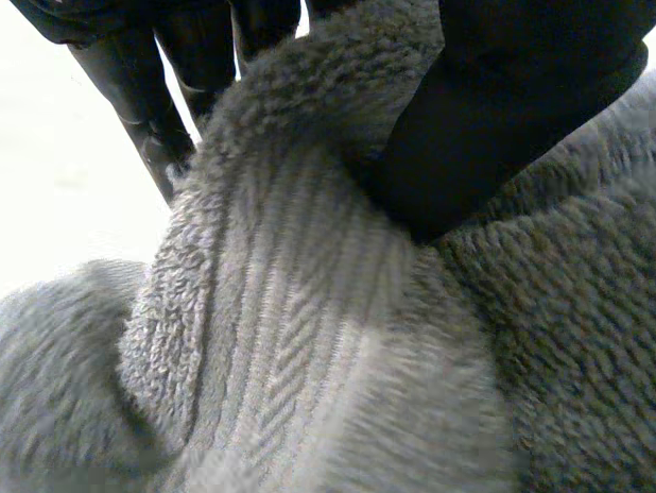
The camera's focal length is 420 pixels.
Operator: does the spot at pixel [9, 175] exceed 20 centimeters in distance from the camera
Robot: Yes.
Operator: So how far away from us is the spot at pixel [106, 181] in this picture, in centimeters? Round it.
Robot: 56 centimeters.
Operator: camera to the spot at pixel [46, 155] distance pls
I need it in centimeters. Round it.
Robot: 51 centimeters.
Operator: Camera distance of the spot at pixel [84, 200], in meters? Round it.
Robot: 0.54 meters.
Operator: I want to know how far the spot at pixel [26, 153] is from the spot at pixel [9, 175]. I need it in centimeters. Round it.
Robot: 3 centimeters.
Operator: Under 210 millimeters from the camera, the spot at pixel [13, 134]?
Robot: No.
